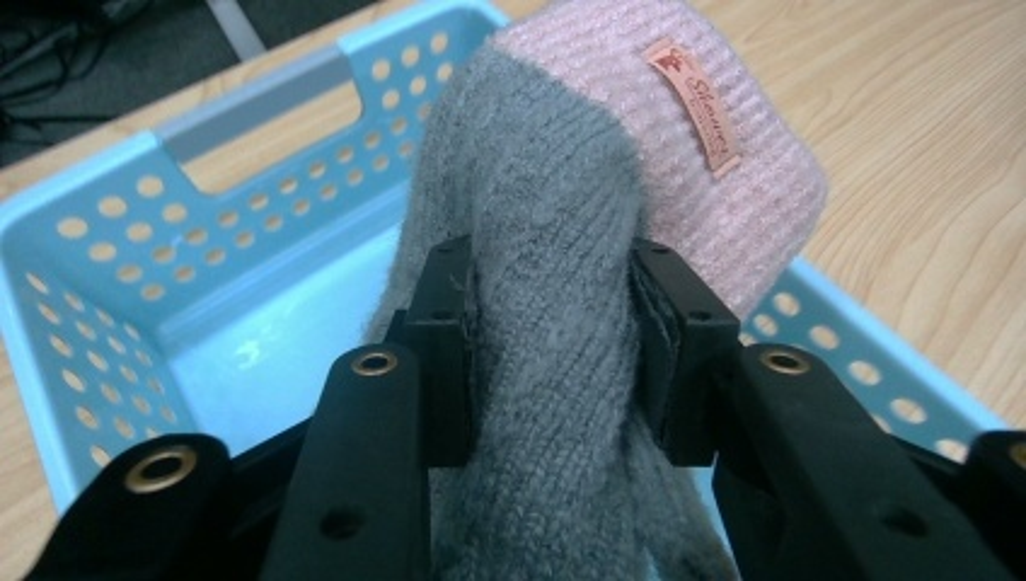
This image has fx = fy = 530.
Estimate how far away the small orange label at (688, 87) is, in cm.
10.5
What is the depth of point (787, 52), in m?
0.340
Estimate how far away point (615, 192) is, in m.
0.091
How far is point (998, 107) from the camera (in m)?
0.313
